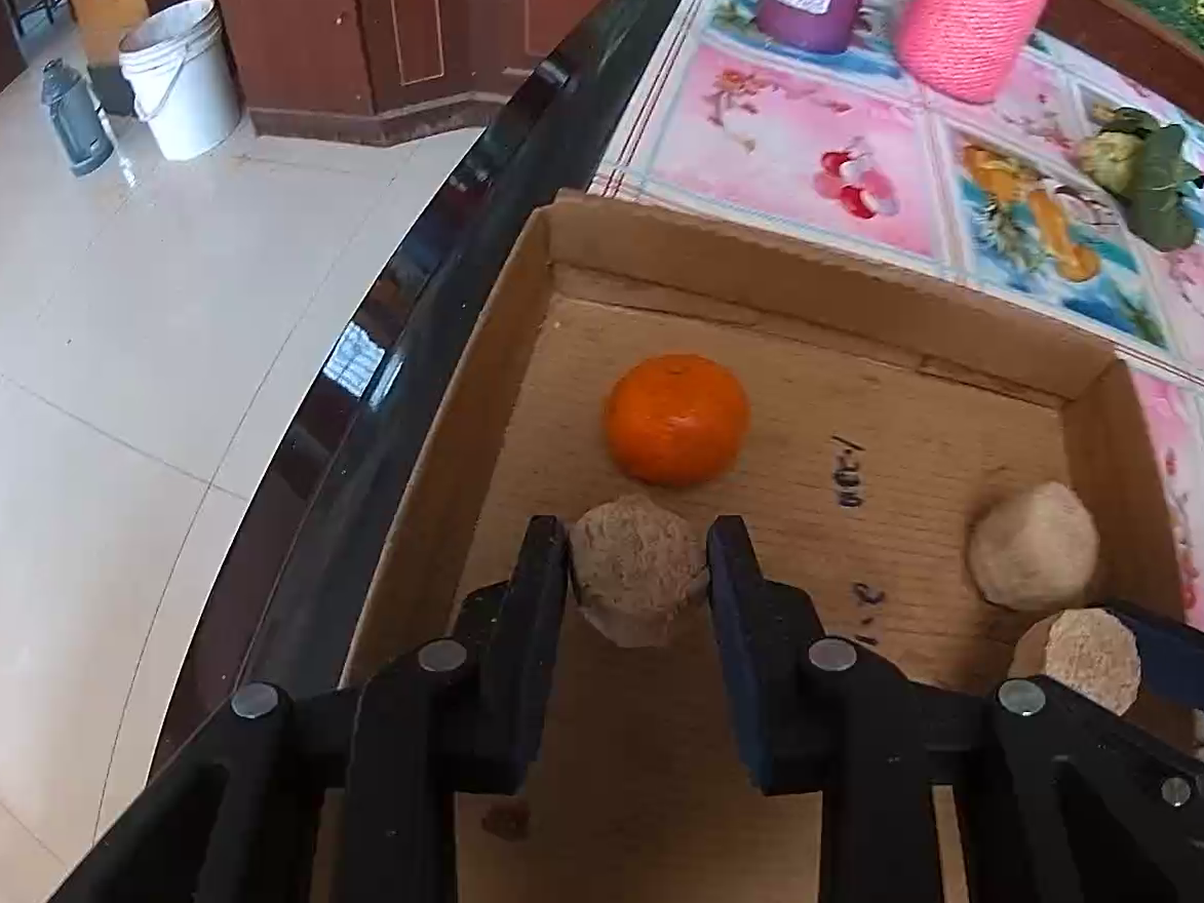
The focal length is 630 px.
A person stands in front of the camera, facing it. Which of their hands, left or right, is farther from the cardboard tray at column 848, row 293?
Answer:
right
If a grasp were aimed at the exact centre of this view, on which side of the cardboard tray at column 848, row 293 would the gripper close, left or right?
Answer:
left
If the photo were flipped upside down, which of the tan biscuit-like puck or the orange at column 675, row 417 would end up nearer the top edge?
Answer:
the tan biscuit-like puck
